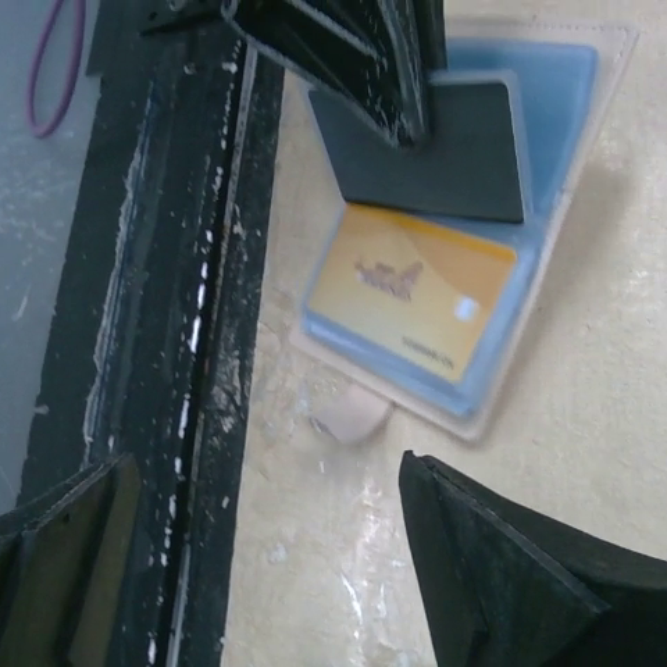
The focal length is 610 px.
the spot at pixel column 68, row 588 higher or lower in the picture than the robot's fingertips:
lower
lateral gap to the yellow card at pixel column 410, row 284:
6 centimetres to the right
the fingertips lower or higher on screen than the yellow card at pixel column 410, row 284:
lower
